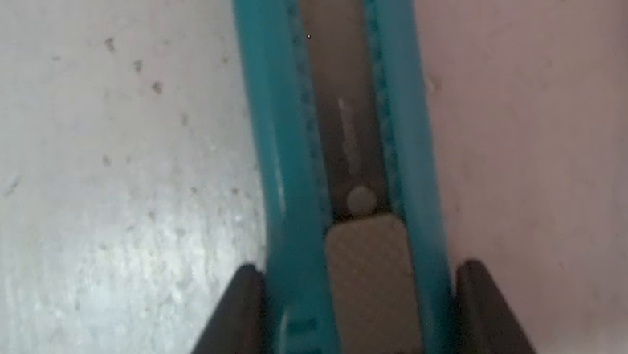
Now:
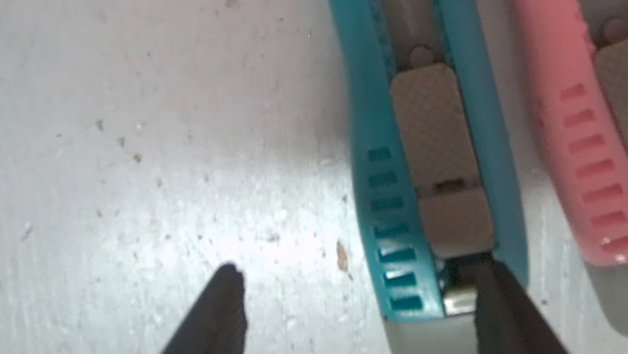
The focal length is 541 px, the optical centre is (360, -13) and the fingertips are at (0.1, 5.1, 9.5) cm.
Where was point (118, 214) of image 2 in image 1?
[130, 161]
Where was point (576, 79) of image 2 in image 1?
out of view
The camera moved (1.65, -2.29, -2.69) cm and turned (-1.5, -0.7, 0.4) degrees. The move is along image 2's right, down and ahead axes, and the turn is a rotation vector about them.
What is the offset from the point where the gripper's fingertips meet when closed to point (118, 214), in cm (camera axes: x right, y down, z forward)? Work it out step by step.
Same point in image 1: (130, 161)
Lens distortion: small, but non-square pixels can throw off triangulation
Depth by eye: about 13.2 cm
Right of the camera: about -5.9 cm
Down from the camera: about 5.2 cm
Offset = (right, down, depth) - fingertips = (-5.9, 5.2, 13.2) - (0.1, 5.1, 9.5) = (-6.0, 0.1, 3.7) cm
Between the fingers? no
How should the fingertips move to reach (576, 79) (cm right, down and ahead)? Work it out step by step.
Same point in image 1: out of view, so can't triangulate
Depth by eye: about 10.6 cm
Right of the camera = (x - centre x) * depth / focal length = (576 - 360) * 10.6 / 541 = 4.2 cm
Down from the camera = (y - centre y) * depth / focal length = (79 - (-13)) * 10.6 / 541 = 1.8 cm
Offset = (right, down, depth) - fingertips = (4.2, 1.8, 10.6) - (0.1, 5.1, 9.5) = (4.1, -3.3, 1.1) cm
Between the fingers? no
